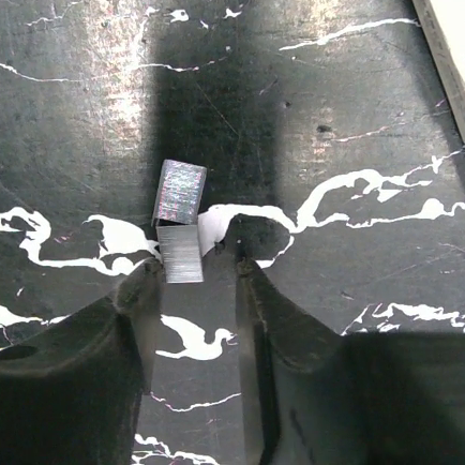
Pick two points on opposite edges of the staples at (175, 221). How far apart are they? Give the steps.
Actual size ≈ 1.4 cm
Edge pixels: (152, 221), (197, 222)
Size in pixels = sqrt((197 - 152)^2 + (222 - 221)^2) = 45 px
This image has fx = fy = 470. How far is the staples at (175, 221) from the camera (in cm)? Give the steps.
Distance = focal length * actual size / size in pixels = 470 * 1.4 / 45 = 14.6 cm
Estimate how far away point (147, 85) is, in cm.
12.7
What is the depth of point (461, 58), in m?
0.105
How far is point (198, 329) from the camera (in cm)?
16.7
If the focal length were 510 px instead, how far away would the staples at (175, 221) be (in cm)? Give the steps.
Distance = focal length * actual size / size in pixels = 510 * 1.4 / 45 = 15.9 cm
